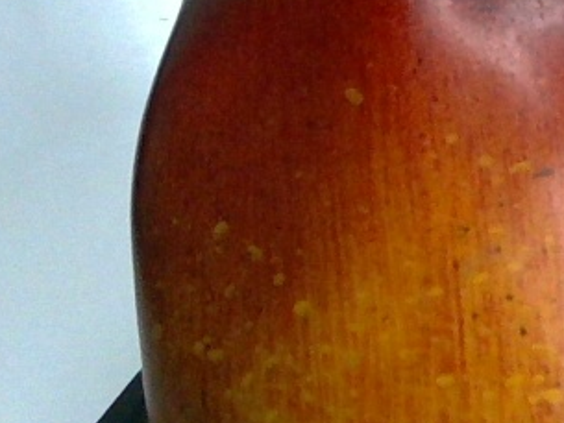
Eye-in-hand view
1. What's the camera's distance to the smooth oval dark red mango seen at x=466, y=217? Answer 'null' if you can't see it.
about 5.7 cm
